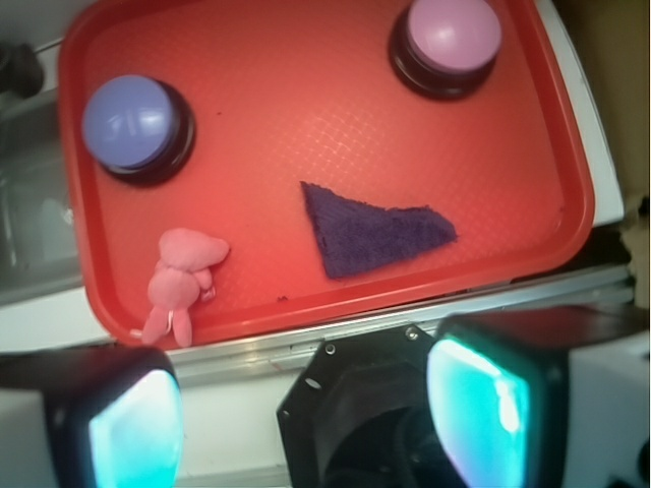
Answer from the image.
Query: Determine whether the lavender-blue button seen at (132, 122) is narrower than 18cm.
Result: Yes.
Query: depth of the dark purple cloth
Result: Approx. 24.9cm.
